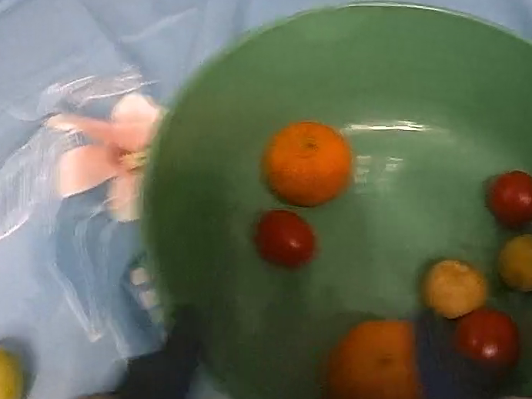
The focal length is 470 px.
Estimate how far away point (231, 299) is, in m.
0.198
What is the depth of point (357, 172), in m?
0.250
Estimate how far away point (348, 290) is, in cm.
21.4
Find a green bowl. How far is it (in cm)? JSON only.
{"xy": [442, 102], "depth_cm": 25.1}
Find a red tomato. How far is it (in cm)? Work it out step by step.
Location: (283, 237)
Edge pixels: (255, 232), (315, 245)
Apparent span = sqrt((315 - 255)^2 + (245 - 232)^2) = 61 px
True span: about 2.8 cm
Depth = focal length * true span / apparent span = 470 * 2.8 / 61 = 21.6 cm
